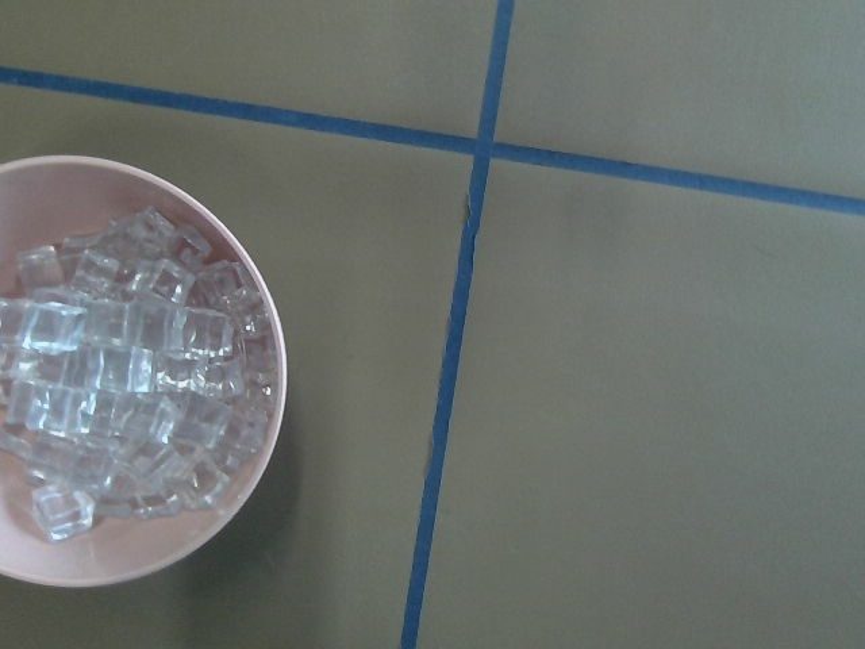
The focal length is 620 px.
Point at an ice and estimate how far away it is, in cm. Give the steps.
Location: (61, 510)
Edges: (63, 488), (63, 538)
Size in pixels = 538 - 488 = 50 px
True size: about 2.6 cm
Depth = focal length * true size / size in pixels = 620 * 2.6 / 50 = 32.2 cm
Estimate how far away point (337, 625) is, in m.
0.394
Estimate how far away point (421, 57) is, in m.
0.384
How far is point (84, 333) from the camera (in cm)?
32.9
